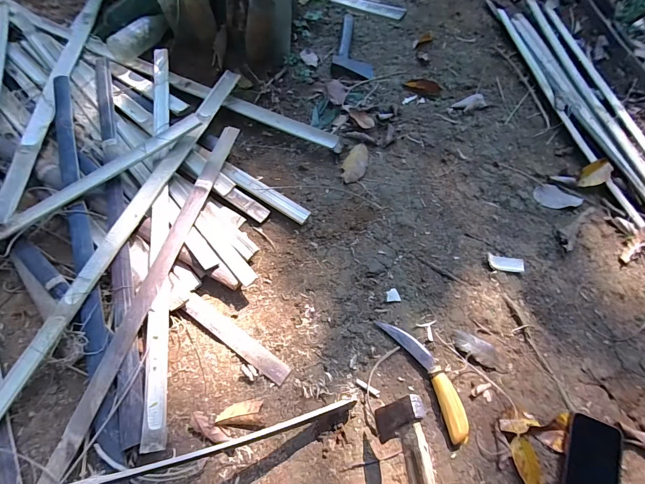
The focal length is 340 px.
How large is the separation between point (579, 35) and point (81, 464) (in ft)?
5.70

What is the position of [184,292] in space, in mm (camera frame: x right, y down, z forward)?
(-244, 90, 591)

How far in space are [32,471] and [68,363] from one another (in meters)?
0.14

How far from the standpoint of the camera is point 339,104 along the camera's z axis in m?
0.88

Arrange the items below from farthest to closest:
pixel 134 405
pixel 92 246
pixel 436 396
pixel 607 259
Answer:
pixel 607 259 > pixel 92 246 > pixel 436 396 > pixel 134 405

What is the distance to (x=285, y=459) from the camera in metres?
0.48

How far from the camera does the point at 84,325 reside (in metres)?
0.53

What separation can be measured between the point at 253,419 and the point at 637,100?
55.91 inches

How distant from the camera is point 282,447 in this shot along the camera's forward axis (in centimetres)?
49.3

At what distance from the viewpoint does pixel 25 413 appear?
49.4 cm

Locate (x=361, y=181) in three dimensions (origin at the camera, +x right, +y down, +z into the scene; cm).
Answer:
(8.7, -13.7, 76.3)

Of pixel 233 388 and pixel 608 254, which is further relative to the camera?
pixel 608 254

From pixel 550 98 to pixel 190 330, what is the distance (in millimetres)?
1087

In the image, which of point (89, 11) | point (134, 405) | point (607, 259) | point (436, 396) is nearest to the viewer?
point (134, 405)

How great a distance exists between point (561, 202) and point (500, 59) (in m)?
0.53

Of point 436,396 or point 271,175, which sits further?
point 271,175

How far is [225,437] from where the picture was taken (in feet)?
1.60

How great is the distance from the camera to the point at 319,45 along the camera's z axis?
1.02 metres

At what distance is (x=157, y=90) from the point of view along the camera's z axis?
2.597 feet

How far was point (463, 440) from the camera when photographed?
1.660 ft

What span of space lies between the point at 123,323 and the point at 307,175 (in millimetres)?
461

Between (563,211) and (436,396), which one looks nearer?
(436,396)

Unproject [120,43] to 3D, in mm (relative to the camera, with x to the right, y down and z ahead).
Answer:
(-491, -482, 829)
